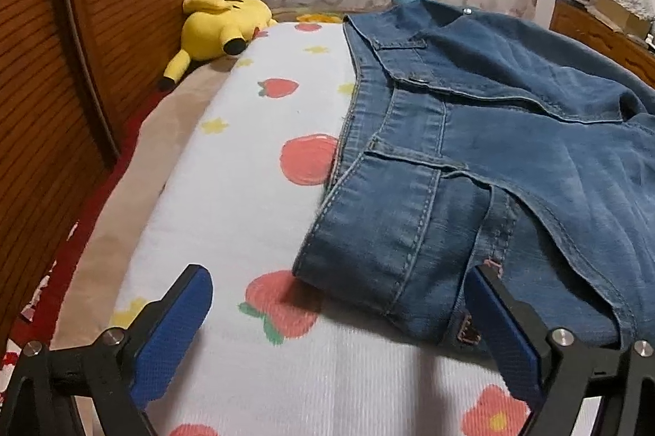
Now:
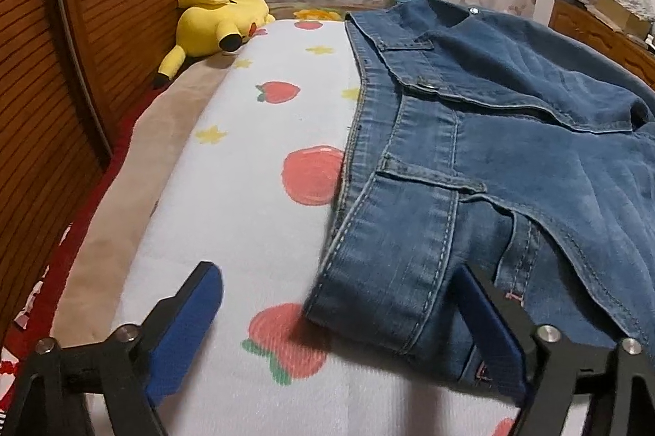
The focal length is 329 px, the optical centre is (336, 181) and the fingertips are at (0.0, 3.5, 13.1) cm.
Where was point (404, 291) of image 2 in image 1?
[385, 252]
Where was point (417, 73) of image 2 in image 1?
[409, 69]
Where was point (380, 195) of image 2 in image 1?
[367, 171]
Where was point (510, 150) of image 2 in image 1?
[496, 137]
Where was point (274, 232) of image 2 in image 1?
[271, 208]
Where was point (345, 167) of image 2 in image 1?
[338, 151]
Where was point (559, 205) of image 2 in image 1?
[541, 184]
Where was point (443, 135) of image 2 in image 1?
[431, 124]
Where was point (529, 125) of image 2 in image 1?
[516, 116]
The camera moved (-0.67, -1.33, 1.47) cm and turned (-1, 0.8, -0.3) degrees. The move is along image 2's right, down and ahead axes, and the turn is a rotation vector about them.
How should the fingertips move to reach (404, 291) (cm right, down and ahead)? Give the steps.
Match in image 1: (385, 252)
Lens distortion: too large to triangulate
Depth ~ 10.9 cm
Right of the camera ~ 2.4 cm
Down from the camera ~ 3.9 cm
Offset = (right, down, depth) - fingertips = (2.4, 3.9, 10.9) - (0.0, 3.5, 13.1) = (2.4, 0.4, -2.2) cm
Between the fingers? maybe
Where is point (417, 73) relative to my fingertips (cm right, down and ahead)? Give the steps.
Match in image 1: (409, 69)
Lens distortion: small
Without the rotation = (409, 69) rotated by (1, -0.8, 0.3) degrees = (405, 63)
Shift in x = 405 - 417 = -12 px
Pixels from centre = 405 - 336 = 69 px
Depth = (focal length * move right - pixels from centre * move ahead) / shift = (329 * (-0.67) - 69 * 1.47) / (-12) = (-220.43 - 101.43) / (-12) = -321.86 / (-12) = 26.8 cm
Right of the camera ~ 7.0 cm
Down from the camera ~ -9.4 cm
Offset = (right, down, depth) - fingertips = (7.0, -9.4, 26.8) - (0.0, 3.5, 13.1) = (7.0, -12.9, 13.7) cm
Between the fingers? no
